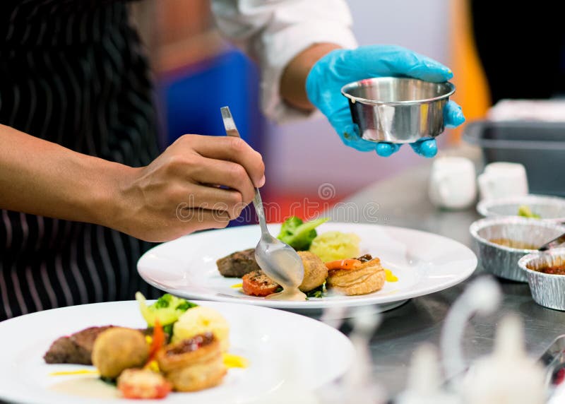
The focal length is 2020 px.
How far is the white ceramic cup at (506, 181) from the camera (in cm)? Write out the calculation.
Endpoints: (477, 181), (527, 181)
True span: about 5.2 cm
Span in pixels = 527 - 477 = 50 px
Distance = focal length * true span / span in pixels = 2020 * 5.2 / 50 = 210.1 cm
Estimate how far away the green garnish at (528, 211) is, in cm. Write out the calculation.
Endpoints: (517, 211), (540, 217)
True span: about 2.3 cm
Span in pixels = sqrt((540 - 517)^2 + (217 - 211)^2) = 24 px
Distance = focal length * true span / span in pixels = 2020 * 2.3 / 24 = 193.6 cm
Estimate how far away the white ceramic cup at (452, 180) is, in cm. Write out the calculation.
Endpoints: (452, 156), (452, 209)
True span: about 5.7 cm
Span in pixels = 209 - 156 = 53 px
Distance = focal length * true span / span in pixels = 2020 * 5.7 / 53 = 217.2 cm
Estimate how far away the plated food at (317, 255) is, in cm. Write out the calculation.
Endpoints: (218, 269), (390, 270)
True span: about 15.6 cm
Span in pixels = sqrt((390 - 218)^2 + (270 - 269)^2) = 172 px
Distance = focal length * true span / span in pixels = 2020 * 15.6 / 172 = 183.2 cm
